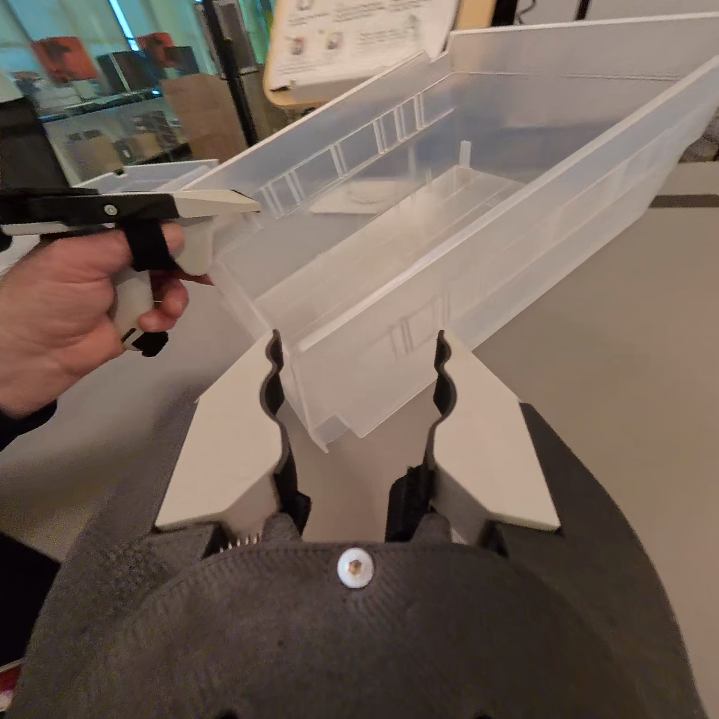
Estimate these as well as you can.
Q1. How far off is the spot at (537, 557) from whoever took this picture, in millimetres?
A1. Roughly 54 mm.

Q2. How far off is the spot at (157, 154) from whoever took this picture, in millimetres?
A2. Roughly 4547 mm.

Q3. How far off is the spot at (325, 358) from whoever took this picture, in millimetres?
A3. Roughly 129 mm.

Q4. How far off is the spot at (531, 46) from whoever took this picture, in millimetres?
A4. Roughly 220 mm.

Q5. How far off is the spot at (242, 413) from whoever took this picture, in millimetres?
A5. Roughly 85 mm.

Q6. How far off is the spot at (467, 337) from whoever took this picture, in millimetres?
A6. Roughly 193 mm.

